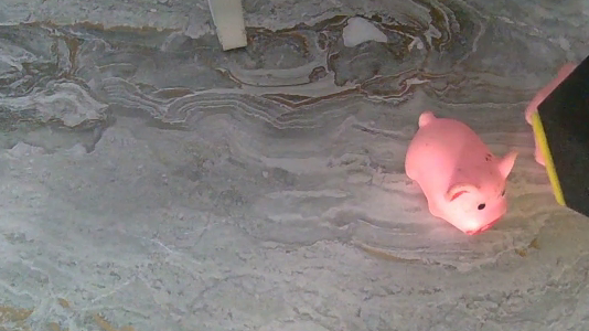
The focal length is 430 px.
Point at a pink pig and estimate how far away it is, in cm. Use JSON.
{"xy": [454, 169], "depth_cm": 16.1}
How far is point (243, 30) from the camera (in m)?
0.189
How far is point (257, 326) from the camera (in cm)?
15.9
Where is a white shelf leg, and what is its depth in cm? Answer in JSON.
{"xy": [224, 21], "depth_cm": 18.2}
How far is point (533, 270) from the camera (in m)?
0.176
